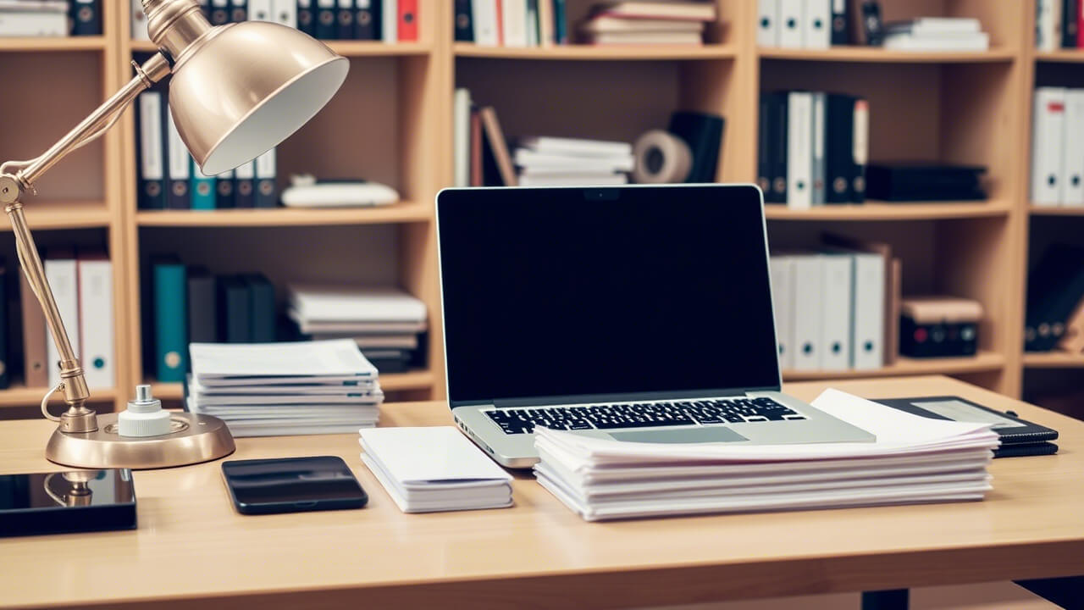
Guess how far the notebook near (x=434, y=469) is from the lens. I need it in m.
Around 1.51 m.
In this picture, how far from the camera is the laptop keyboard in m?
Maybe 1.68 m.
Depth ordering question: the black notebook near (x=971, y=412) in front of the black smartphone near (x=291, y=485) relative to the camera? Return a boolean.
false
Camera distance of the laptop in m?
Estimated at 1.76 m.
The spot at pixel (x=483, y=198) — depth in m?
Close to 1.74 m.
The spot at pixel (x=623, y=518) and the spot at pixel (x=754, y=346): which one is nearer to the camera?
The spot at pixel (x=623, y=518).
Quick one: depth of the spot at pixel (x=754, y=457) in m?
The spot at pixel (x=754, y=457) sits about 1.47 m away.
